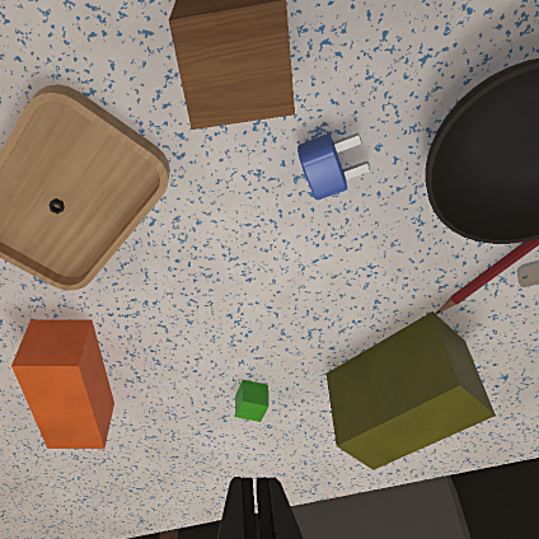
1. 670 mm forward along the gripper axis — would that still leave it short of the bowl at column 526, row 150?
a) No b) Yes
a
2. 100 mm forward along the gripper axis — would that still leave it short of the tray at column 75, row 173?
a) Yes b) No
a
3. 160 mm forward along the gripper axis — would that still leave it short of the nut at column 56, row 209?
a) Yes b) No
a
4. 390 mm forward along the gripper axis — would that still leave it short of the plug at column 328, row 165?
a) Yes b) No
b
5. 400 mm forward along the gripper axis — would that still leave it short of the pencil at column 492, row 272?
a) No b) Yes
a
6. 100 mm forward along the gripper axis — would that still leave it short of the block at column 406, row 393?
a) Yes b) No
a
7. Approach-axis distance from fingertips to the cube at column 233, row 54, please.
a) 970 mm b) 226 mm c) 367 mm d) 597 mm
b
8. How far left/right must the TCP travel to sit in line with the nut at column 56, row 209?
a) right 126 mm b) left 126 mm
b
